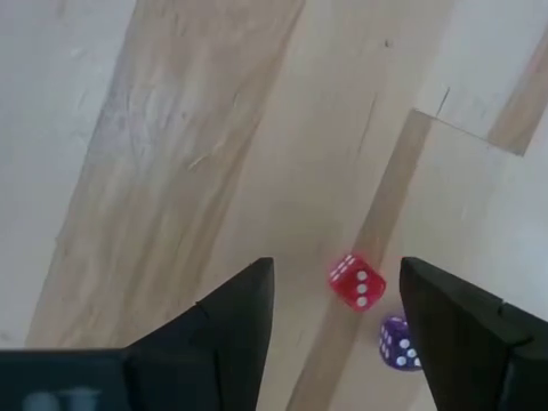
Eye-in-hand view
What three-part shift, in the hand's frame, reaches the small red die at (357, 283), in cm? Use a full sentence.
Seen from the gripper's frame, the fingertips reach the small red die at (357, 283) by moving 0.6 cm to the right, 1.1 cm down and 1.2 cm forward.
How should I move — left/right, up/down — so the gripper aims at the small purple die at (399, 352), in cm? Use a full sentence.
The horizontal and vertical correction to target the small purple die at (399, 352) is 1.9 cm to the right and 2.9 cm down.
